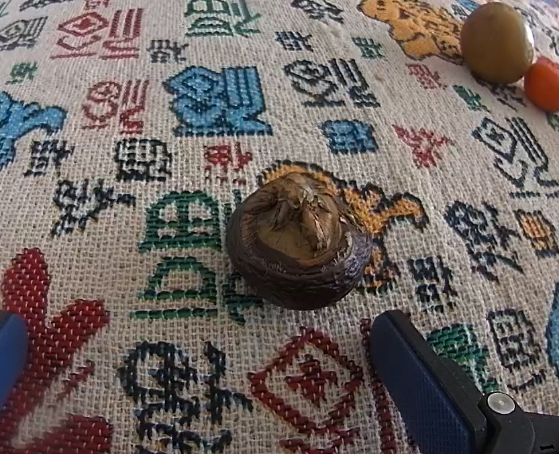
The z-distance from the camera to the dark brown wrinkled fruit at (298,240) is 11 centimetres.
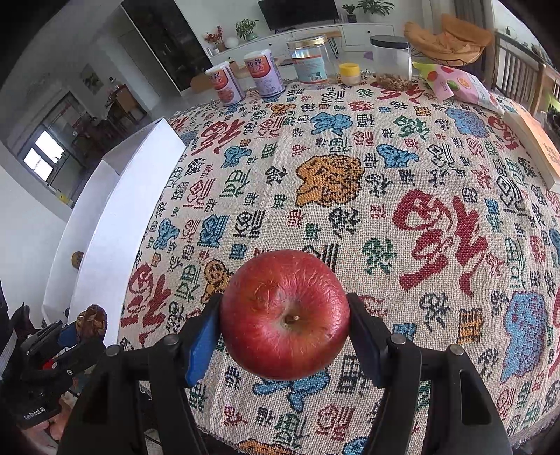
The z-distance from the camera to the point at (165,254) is 30 centimetres.
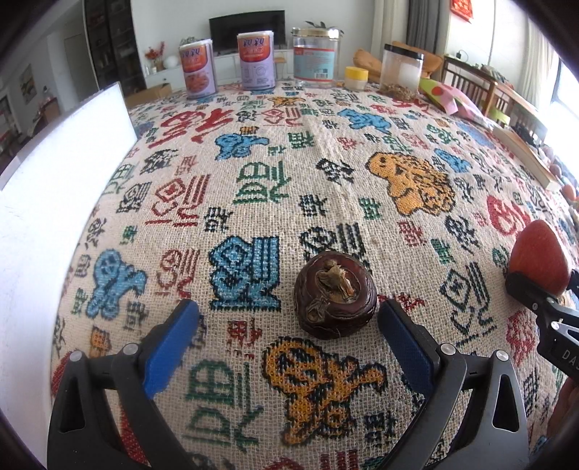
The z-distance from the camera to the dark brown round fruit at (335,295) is 10 centimetres.
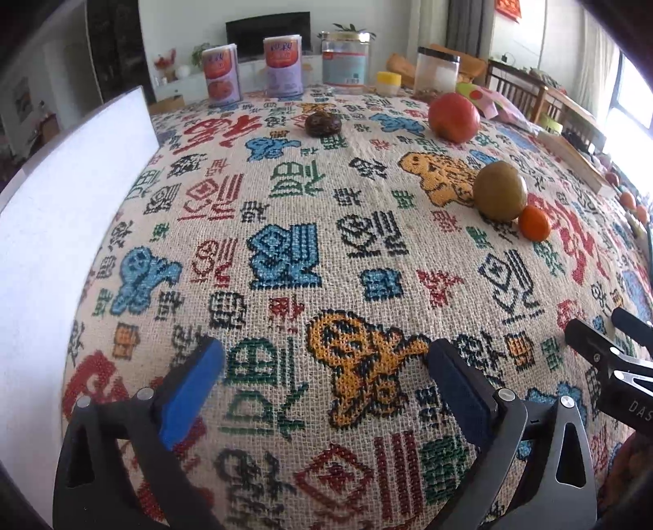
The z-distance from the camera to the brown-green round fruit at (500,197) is 15 centimetres.
